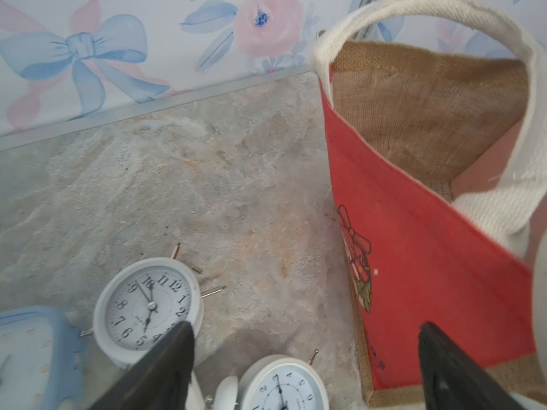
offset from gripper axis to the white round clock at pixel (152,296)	Left by 144 mm, then down by 108 mm.
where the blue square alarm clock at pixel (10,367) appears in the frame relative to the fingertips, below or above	Below.
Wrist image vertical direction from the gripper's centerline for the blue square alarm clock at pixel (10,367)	Down.
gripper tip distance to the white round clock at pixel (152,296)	211 mm.
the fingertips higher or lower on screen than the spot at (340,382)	Higher.
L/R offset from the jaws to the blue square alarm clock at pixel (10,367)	Left by 223 mm.
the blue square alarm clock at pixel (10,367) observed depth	196 mm.
